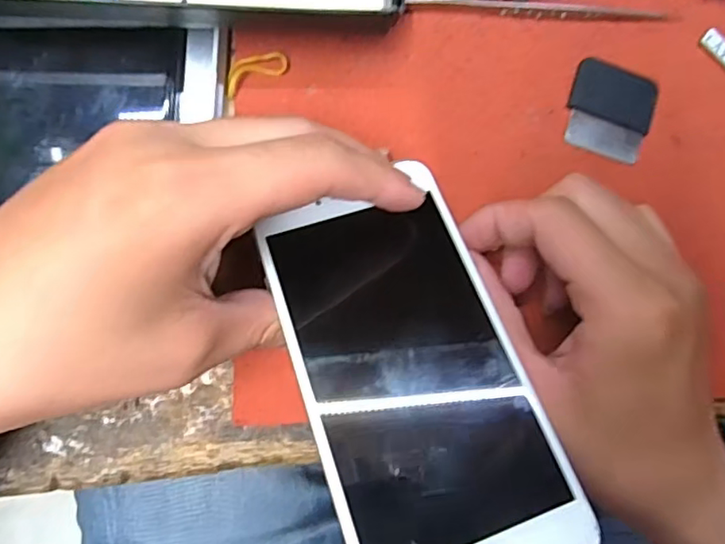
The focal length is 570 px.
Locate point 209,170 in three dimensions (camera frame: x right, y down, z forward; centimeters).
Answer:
(-4.1, -2.8, 15.5)

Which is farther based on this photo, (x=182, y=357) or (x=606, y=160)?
(x=606, y=160)

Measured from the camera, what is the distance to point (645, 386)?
0.620 feet

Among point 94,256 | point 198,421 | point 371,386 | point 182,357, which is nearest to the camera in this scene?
point 94,256

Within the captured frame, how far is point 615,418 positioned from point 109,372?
0.525ft

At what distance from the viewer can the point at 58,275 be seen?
149 mm

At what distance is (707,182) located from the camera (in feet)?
0.851

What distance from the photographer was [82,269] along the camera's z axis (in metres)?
0.149

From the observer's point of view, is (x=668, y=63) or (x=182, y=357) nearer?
(x=182, y=357)

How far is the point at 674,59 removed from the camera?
255mm

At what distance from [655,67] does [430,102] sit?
108 mm

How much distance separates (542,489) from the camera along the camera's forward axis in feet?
0.622

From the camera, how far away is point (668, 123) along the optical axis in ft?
0.843

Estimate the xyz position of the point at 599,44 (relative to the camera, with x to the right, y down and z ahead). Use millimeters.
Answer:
(109, -105, 253)

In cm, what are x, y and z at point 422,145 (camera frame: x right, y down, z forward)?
(2.6, -5.5, 24.6)

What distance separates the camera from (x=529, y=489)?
18.9cm

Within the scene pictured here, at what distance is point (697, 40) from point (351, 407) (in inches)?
9.12

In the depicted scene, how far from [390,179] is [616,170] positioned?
12.3 cm

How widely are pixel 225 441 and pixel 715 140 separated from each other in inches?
10.12

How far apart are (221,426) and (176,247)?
0.366 ft

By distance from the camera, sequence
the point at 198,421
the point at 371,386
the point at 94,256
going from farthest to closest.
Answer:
the point at 198,421 → the point at 371,386 → the point at 94,256

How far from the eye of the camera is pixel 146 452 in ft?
0.776
